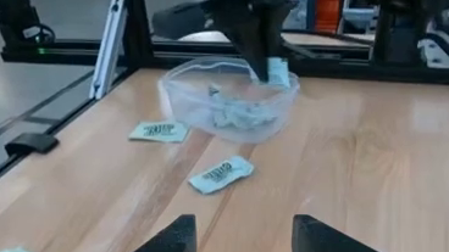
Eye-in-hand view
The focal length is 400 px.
<question>From the fingertips, how far forward (along the gripper axis) is the tub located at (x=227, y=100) in m?</question>
<answer>approximately 0.29 metres</answer>
